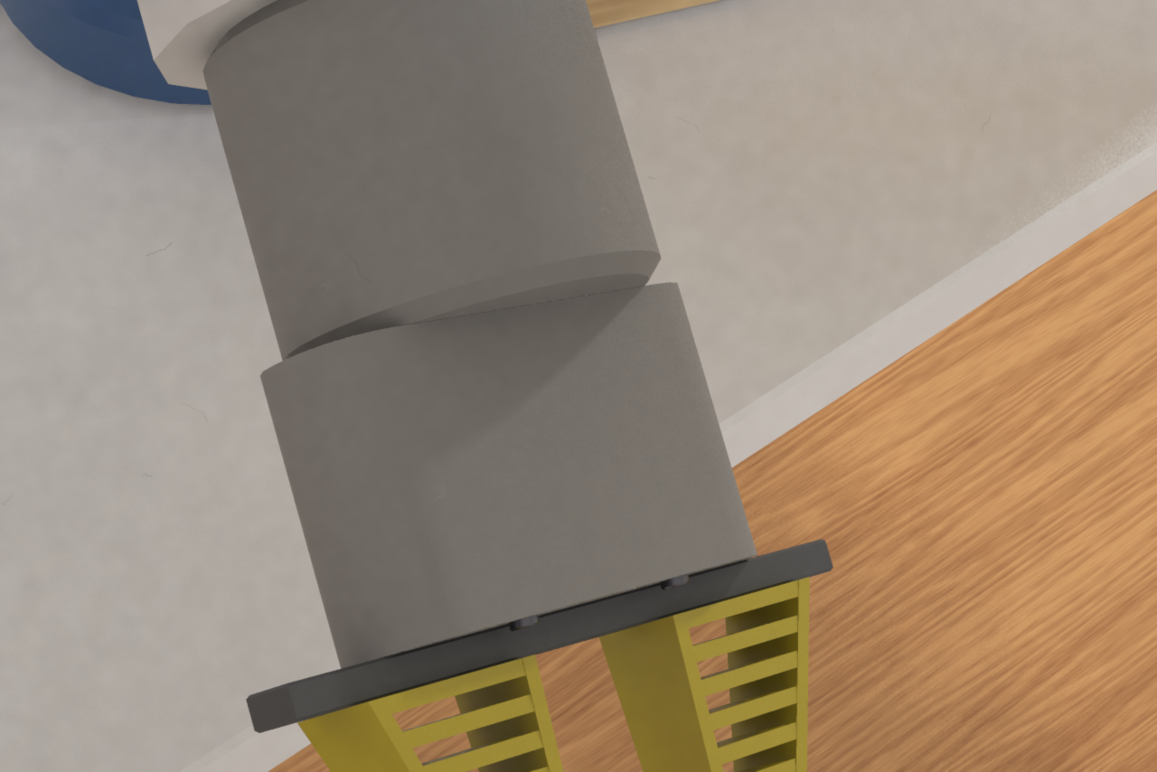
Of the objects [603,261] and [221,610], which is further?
[221,610]

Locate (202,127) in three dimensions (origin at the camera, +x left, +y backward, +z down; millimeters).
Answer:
(113, -801, -77)

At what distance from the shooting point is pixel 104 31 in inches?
30.71

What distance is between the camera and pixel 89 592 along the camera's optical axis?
2.333 ft

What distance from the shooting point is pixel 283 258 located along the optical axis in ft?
1.415

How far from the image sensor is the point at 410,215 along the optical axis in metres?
0.418

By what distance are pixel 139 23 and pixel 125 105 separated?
0.035 meters

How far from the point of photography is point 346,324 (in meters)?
0.423

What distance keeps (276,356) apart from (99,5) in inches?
4.64

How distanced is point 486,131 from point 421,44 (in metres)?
0.017

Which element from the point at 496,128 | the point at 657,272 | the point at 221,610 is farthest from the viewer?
the point at 657,272

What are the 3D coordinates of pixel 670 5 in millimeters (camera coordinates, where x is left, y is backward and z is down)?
(-29, -834, -119)

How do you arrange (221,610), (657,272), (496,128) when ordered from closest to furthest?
(496,128) → (221,610) → (657,272)

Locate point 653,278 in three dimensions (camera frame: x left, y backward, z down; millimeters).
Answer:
(-22, -782, -31)

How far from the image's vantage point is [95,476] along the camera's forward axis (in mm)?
731

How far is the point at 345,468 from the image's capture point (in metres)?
0.415

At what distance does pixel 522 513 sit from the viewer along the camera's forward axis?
0.425 m

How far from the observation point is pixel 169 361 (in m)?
0.754

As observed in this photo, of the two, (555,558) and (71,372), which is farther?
(71,372)

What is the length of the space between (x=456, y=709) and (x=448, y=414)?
1.089 meters

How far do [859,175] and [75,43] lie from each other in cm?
23.8

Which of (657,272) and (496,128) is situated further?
(657,272)
